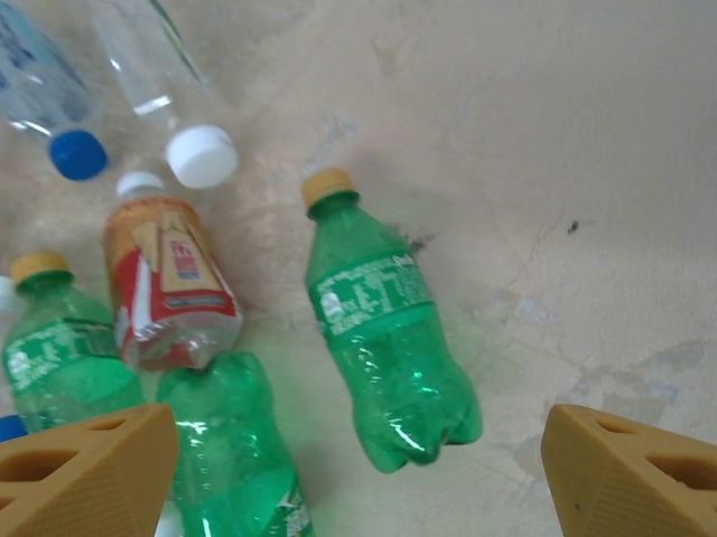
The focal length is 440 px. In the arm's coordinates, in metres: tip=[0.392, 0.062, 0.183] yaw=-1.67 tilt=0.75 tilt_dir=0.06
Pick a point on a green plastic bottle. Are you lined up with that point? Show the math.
Green plastic bottle: at (374, 308)
Going straight down, the gripper lands at: (397, 406)
Offset right in the image ≈ -0.008 m
Offset up in the image ≈ 0.044 m
Image right, in the arm's axes = (cos(yaw), sin(yaw)) = (cos(-1.67), sin(-1.67)) = (-0.099, -0.995)
Image up, in the arm's axes = (-sin(yaw), cos(yaw)) = (0.995, -0.099)
Move = offset right × image right + offset up × image up = -0.008 × (-0.099, -0.995) + 0.044 × (0.995, -0.099) = (0.045, 0.004) m
New position = tip + move = (0.392, 0.062) + (0.045, 0.004) = (0.437, 0.066) m
Length of the move = √(0.045² + 0.004²) = 0.045 m
Lined up (within 0.02 m)? 0.045 ≥ 0.02, so no
